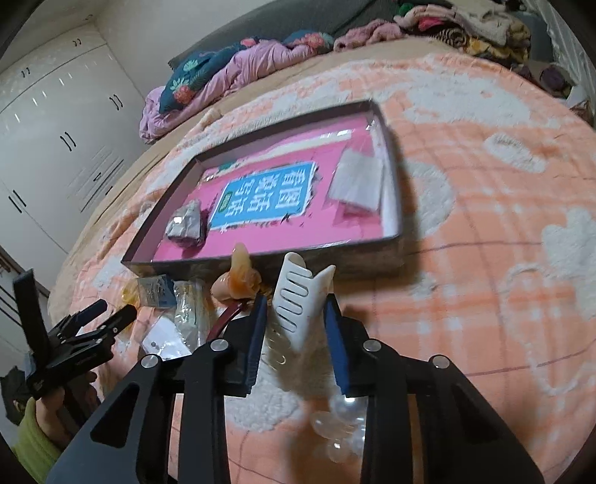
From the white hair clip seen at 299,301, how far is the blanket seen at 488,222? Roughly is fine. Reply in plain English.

The 3D distance between the white hair clip seen at 299,301 and the blanket seen at 488,222 comes to 14 centimetres.

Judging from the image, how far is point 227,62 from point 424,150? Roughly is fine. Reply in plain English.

The real-world distance between point 227,62 and point 424,150 is approximately 155 centimetres.

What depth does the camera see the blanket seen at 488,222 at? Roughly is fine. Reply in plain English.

The distance between the lens and the blanket seen at 488,222 is 12 centimetres.

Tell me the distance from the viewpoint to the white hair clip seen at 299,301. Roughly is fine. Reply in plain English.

The distance from the camera to the white hair clip seen at 299,301 is 12 centimetres.

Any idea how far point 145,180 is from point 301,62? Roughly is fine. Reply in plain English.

The estimated distance from point 301,62 to point 145,180 is 111 centimetres.

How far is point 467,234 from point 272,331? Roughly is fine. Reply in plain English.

Point 467,234 and point 272,331 sit about 14 centimetres from each other.

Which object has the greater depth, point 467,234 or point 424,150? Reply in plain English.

Out of point 467,234 and point 424,150, the one further from the camera is point 424,150.

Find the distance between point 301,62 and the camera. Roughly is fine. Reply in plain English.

Point 301,62 appears at a camera distance of 108 centimetres.

